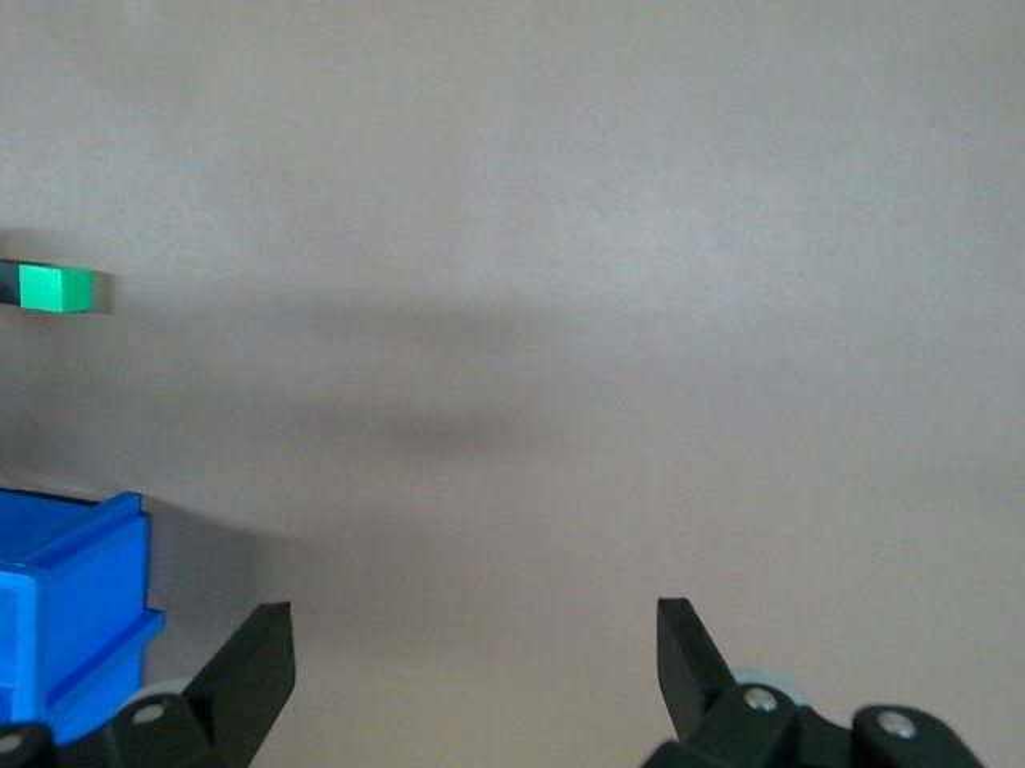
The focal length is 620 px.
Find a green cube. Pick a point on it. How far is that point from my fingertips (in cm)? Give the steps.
Where the fingertips would meet: pixel (475, 612), depth ≈ 16.4 cm
Green cube: pixel (58, 288), depth ≈ 49.6 cm
Forward = object depth − fingertip depth = 49.6 − 16.4 = 33.2 cm
Right of the fingertips ≈ -35.9 cm
Down from the fingertips ≈ -13.9 cm
Distance = √(forward² + right² + down²) = √(33.2² + (-35.9)² + (-13.9)²) = 50.8 cm
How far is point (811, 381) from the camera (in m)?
0.505
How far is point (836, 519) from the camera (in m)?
0.523
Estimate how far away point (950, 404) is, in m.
0.499
